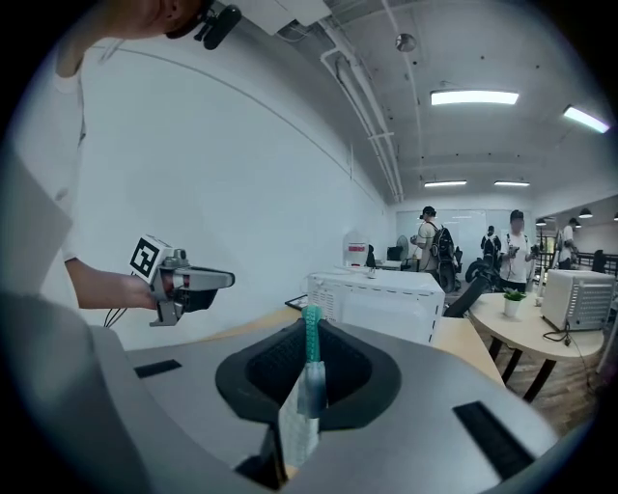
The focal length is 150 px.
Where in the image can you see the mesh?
(296, 429)

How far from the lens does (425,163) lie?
3.525 metres

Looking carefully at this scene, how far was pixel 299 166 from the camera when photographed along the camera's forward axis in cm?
114.8

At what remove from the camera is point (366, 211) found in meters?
2.688

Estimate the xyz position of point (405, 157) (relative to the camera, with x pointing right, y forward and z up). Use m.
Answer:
(2.795, 3.492, 2.712)

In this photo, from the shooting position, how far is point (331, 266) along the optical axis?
5.266ft

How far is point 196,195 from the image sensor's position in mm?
563

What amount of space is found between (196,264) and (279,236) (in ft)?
1.806

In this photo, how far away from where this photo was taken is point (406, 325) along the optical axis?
0.347 metres

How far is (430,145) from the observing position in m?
2.681

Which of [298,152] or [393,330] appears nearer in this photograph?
[393,330]

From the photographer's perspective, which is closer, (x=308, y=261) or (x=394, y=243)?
(x=308, y=261)

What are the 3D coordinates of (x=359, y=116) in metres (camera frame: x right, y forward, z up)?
(0.629, 1.454, 1.719)

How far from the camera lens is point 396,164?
250.5cm

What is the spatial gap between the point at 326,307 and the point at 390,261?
3.062 metres

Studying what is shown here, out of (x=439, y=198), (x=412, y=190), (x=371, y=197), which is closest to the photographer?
(x=371, y=197)

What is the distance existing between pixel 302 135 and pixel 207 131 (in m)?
0.887

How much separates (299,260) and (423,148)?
4.521 m
